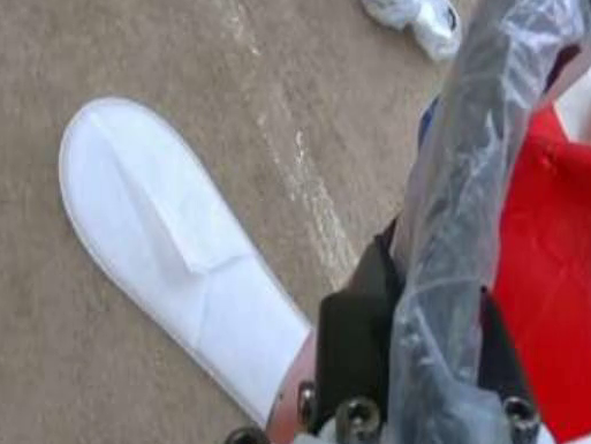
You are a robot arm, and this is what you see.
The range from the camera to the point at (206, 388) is 45.4 centimeters.
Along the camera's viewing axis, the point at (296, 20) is 62.0 centimeters out.
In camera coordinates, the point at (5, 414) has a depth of 38.7 centimeters.
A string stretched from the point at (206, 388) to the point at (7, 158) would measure 19.5 centimeters.
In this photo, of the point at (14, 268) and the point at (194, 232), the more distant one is the point at (194, 232).
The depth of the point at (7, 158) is 43.9 centimeters.
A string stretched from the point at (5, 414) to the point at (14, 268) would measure 7.8 centimeters.
